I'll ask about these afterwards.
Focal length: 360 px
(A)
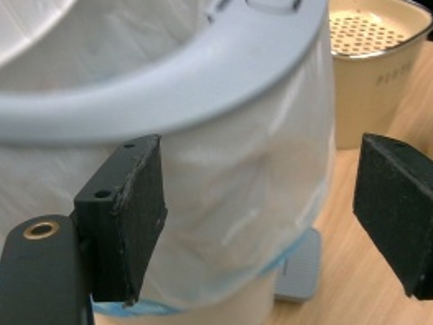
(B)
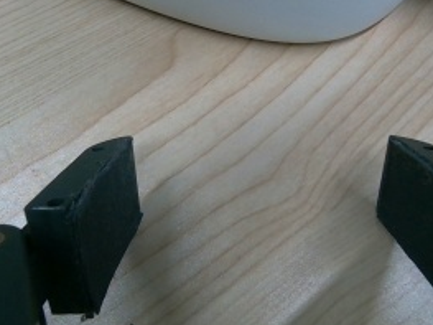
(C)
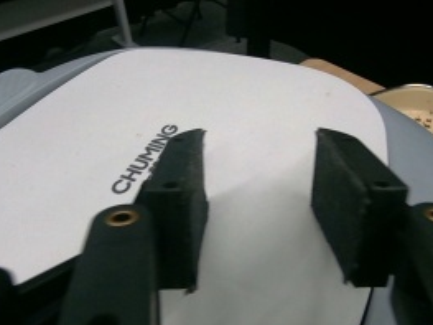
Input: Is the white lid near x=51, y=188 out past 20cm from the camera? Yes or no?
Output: No.
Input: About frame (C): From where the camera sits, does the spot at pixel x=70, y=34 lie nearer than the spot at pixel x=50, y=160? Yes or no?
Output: No.
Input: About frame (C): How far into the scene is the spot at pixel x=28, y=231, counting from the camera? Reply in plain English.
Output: The camera depth at the spot at pixel x=28, y=231 is 10.1cm.
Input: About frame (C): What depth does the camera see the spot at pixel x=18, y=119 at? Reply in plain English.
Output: The spot at pixel x=18, y=119 has a depth from the camera of 15.5cm.
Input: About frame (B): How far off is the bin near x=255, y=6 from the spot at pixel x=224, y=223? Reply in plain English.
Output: In the real scene, the spot at pixel x=224, y=223 and the bin near x=255, y=6 are separated by 7.2cm, point to point.
